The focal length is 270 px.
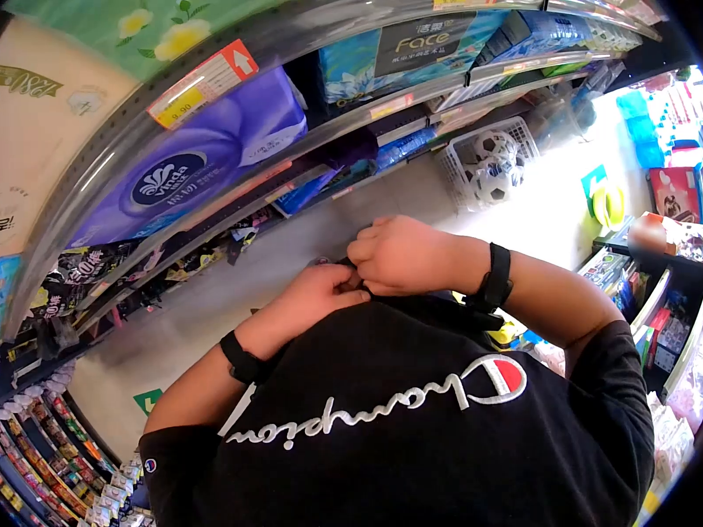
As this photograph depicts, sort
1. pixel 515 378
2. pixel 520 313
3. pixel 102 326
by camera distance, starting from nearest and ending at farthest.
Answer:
1. pixel 515 378
2. pixel 520 313
3. pixel 102 326

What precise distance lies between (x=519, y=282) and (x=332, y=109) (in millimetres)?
386

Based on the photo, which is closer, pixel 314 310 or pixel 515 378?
pixel 515 378

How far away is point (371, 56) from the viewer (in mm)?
278

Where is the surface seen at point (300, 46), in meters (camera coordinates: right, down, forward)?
(-0.041, -0.189, 0.175)

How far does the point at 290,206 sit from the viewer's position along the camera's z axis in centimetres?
81.1

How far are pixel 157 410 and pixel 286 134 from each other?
42.7 cm

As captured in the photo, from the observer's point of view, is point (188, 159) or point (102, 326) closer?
point (188, 159)

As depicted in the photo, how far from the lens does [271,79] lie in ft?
0.669

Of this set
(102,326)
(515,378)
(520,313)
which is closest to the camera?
(515,378)

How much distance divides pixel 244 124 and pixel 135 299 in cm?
142.2

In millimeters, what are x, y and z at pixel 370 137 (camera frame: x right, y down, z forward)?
(60, -356, 706)

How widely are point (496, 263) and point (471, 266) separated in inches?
1.12

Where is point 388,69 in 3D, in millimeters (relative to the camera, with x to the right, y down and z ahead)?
(61, -292, 327)

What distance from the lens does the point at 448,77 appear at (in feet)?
1.364

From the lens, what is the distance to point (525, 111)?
1067 mm

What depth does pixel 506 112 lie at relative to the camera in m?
1.072

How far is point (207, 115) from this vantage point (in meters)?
0.196

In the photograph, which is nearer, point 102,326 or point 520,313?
point 520,313

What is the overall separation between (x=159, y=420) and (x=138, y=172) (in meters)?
0.286

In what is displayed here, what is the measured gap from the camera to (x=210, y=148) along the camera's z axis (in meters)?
0.272

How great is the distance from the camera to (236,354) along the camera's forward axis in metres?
0.268

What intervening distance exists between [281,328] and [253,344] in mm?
38
